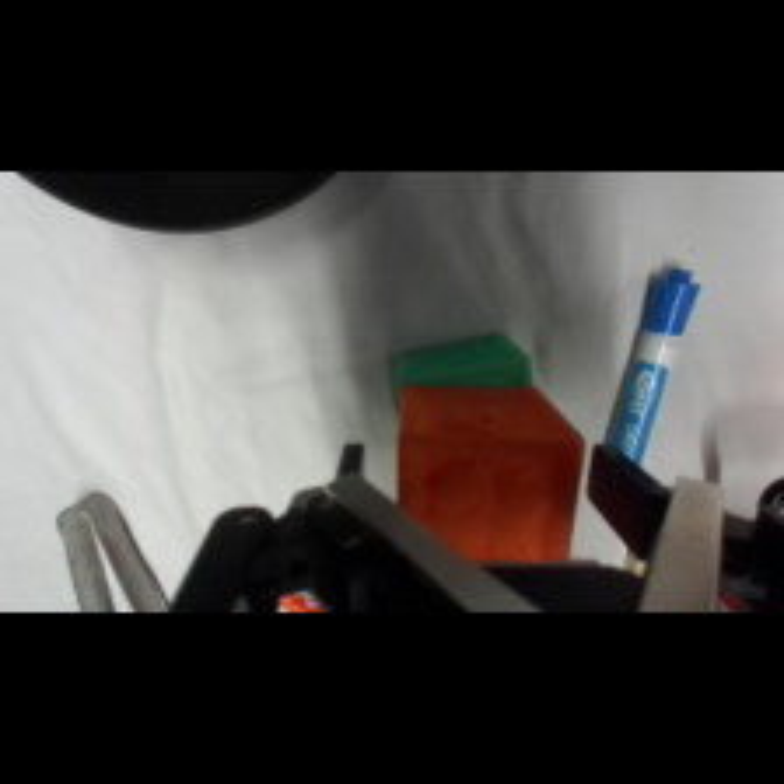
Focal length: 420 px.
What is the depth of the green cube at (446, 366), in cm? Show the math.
True size ≈ 5.8 cm
Edge pixels: (395, 372), (527, 358)
Size in pixels = √((527 − 395)² + (372 − 358)²) = 133 px
Distance = focal length × true size / size in pixels = 420 × 5.8 / 133 = 18.3 cm
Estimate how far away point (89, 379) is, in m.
0.231
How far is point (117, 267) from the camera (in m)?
0.213
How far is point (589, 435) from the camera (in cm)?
23.1
